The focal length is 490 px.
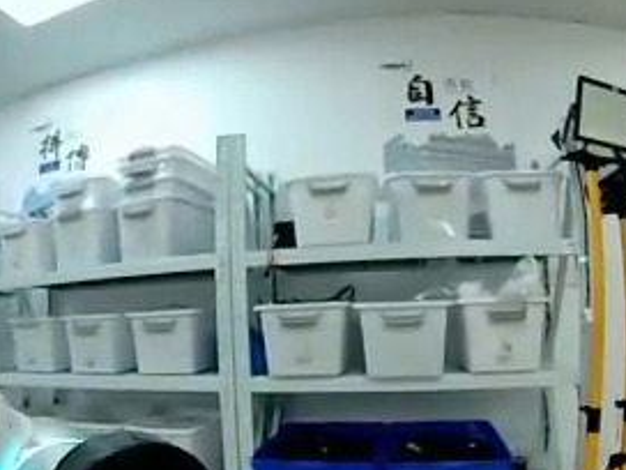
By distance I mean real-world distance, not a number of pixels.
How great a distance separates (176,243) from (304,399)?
86.6 centimetres

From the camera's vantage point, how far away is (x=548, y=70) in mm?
2105

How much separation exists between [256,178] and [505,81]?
1257 mm

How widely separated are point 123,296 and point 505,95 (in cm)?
202.2

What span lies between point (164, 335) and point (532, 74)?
2018mm

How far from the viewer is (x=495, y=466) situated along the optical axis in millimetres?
1295

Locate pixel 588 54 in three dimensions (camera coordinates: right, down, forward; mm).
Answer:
(1380, -1001, 2091)

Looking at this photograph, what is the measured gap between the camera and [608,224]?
1.887 metres

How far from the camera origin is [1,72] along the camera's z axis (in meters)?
2.342

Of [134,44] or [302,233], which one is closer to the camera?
[302,233]

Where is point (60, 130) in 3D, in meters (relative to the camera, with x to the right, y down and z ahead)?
(-1.424, -0.669, 2.506)

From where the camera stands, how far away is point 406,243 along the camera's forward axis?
4.989 feet

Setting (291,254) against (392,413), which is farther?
(392,413)

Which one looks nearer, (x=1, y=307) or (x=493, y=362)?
(x=493, y=362)

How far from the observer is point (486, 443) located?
1.604m

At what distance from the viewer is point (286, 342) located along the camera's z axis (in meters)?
1.497

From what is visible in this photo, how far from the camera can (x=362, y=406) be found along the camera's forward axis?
1.959 meters

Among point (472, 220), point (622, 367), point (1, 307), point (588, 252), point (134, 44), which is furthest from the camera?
point (134, 44)

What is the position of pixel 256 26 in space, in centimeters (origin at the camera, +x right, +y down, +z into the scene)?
(-27.9, -110.2, 236.8)

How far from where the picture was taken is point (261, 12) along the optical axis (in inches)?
88.70

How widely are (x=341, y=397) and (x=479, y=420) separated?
0.606m

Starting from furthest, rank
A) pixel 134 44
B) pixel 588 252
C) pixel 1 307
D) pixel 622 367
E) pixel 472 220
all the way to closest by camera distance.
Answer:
pixel 134 44, pixel 1 307, pixel 622 367, pixel 472 220, pixel 588 252

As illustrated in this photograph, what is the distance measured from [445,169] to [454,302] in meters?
0.861
